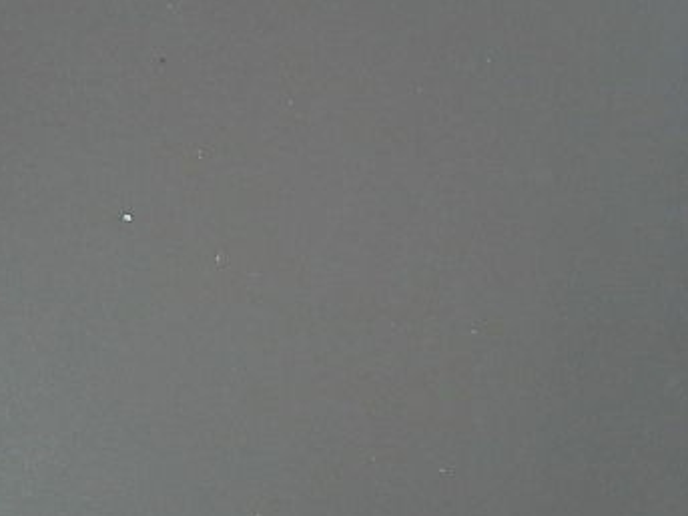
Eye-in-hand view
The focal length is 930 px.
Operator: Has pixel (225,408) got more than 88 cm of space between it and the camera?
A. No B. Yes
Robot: A
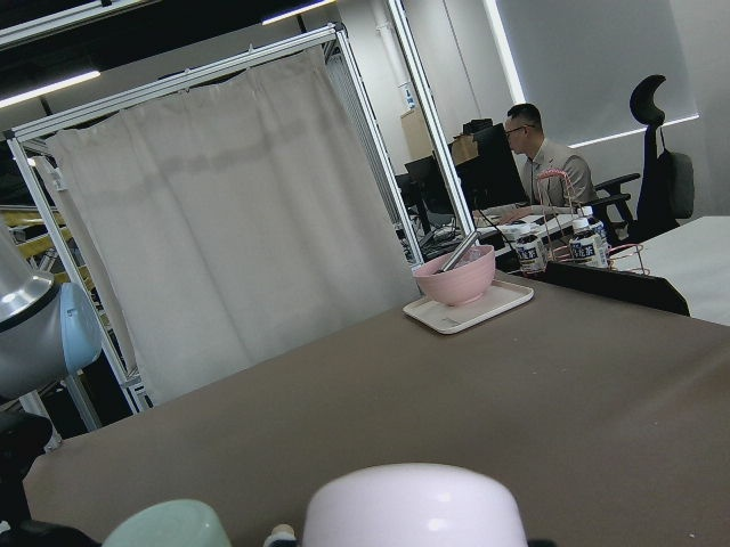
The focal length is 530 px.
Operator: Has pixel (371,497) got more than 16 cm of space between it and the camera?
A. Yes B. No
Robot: B
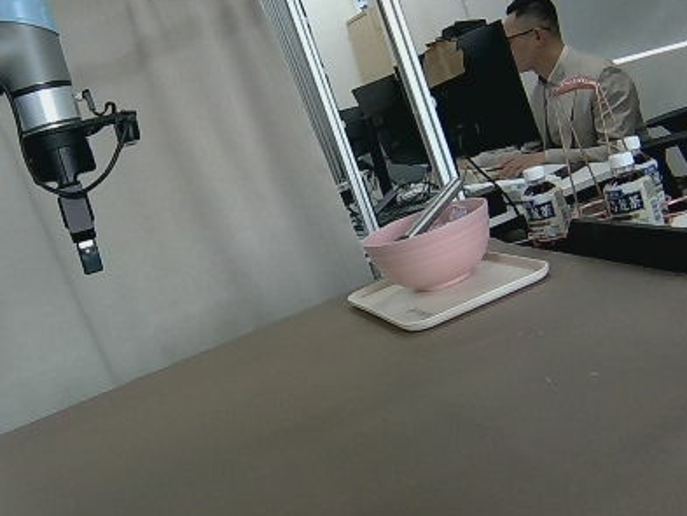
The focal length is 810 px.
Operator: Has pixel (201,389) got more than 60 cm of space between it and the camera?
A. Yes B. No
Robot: A
